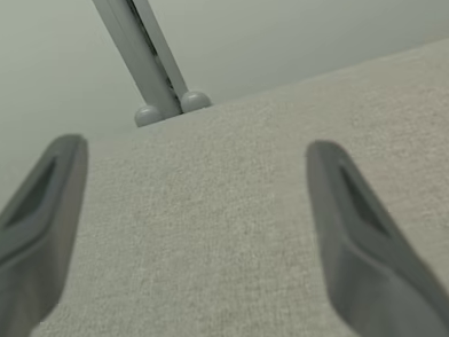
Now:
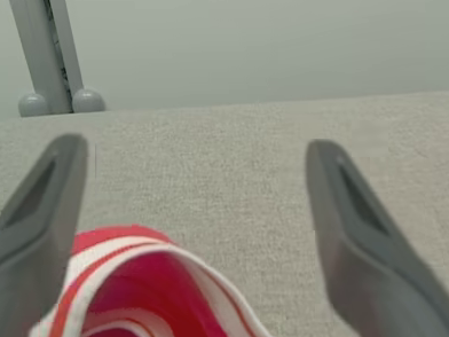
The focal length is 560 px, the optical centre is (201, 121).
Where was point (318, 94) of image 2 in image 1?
[415, 44]
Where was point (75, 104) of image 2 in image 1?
[183, 107]
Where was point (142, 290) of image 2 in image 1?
moved
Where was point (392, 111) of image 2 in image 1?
out of view
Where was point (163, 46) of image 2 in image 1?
[252, 34]
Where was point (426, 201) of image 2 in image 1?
out of view
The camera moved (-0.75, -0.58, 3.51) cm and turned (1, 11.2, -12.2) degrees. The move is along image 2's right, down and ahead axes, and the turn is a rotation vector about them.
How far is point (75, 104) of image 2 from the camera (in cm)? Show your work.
In image 1: (183, 107)
Lens distortion: small
Corrected for the turn = (183, 107) rotated by (-1, -11.2, 12.2) degrees = (75, 101)
Shift in y = 101 − 104 = -3 px, too small to triangulate
Estimated depth ≈ 71.3 cm
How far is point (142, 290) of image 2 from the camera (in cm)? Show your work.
In image 1: it moved, so can't triangulate
Estimated depth ≈ 15.7 cm
